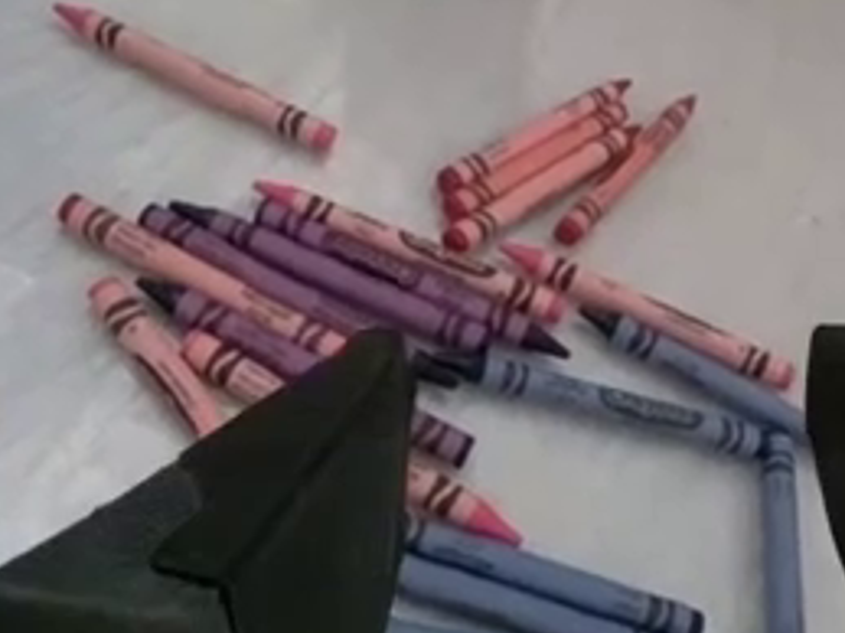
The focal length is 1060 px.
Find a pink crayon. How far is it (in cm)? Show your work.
Pixel: (135, 50)
Opposite edges: (54, 6), (331, 145)
Apparent span = √((331 − 54)² + (145 − 6)²) = 310 px
Real span ≈ 9.4 cm
Distance from the camera = focal length × real span / apparent span = 1060 × 9.4 / 310 = 32.1 cm
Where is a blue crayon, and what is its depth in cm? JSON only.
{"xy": [513, 566], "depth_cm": 23.7}
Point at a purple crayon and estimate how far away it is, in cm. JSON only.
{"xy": [432, 285], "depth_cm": 28.5}
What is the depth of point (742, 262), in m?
0.343
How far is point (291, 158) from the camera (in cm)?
31.3
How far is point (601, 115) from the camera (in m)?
0.356
